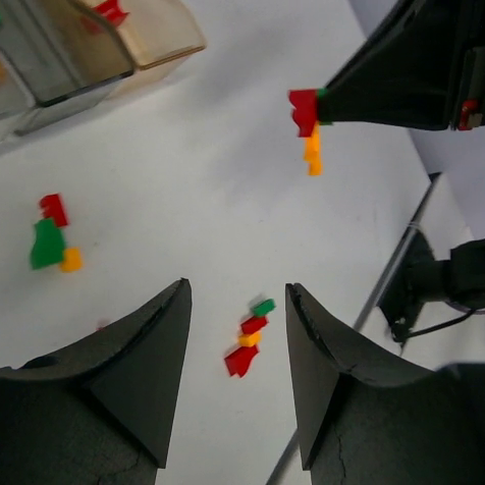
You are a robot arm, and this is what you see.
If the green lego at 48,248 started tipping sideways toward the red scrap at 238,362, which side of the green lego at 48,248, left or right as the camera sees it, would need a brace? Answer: right
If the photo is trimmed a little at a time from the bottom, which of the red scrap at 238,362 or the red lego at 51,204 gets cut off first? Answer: the red scrap
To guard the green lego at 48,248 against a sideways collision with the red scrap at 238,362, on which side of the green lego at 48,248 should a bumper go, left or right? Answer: right
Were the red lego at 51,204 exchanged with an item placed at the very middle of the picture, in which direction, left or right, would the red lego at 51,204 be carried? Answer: right
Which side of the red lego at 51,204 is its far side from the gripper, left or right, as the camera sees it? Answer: left
